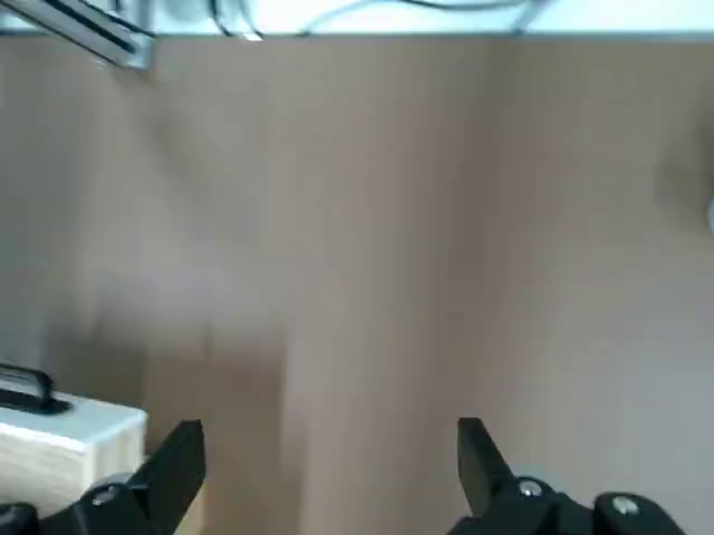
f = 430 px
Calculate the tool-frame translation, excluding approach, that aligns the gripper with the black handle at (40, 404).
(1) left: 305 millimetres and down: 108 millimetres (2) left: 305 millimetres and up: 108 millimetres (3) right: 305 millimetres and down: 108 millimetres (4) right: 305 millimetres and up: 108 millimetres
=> 1
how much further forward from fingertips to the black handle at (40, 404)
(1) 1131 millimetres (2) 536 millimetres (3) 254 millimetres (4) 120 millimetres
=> 3
